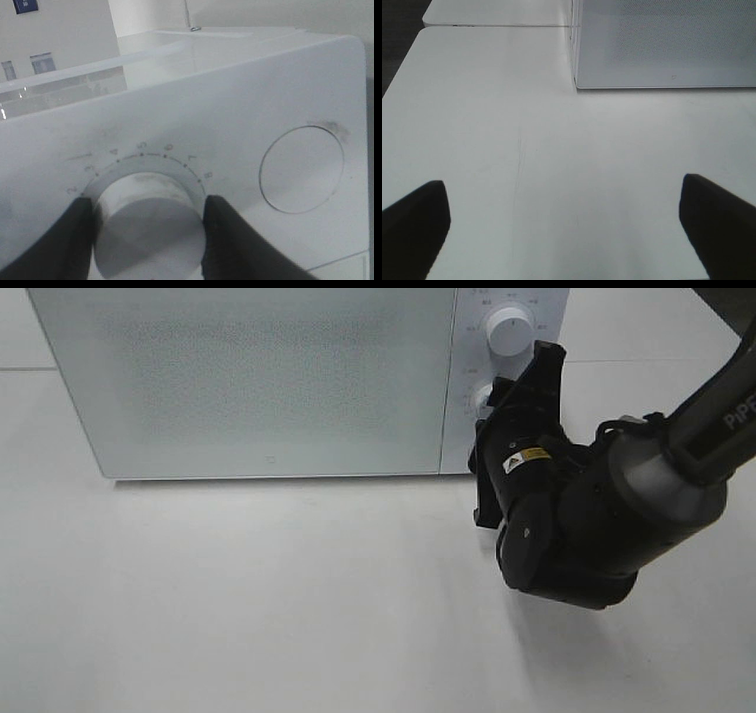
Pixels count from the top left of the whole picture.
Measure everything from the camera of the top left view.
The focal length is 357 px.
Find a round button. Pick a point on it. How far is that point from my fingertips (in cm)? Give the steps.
Where the fingertips would meet: at (145, 226), depth ≈ 12.0 cm
Round button: at (302, 170), depth ≈ 13.8 cm
Ahead = object depth - fingertip depth = 13.8 - 12.0 = 1.8 cm
Right of the fingertips ≈ 6.0 cm
Down from the fingertips ≈ -1.7 cm
Straight-line distance = √(ahead² + right² + down²) = √(1.8² + 6.0² + (-1.7)²) = 6.5 cm
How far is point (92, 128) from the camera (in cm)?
11.8
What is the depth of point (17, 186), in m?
0.12
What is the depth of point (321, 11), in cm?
17.3
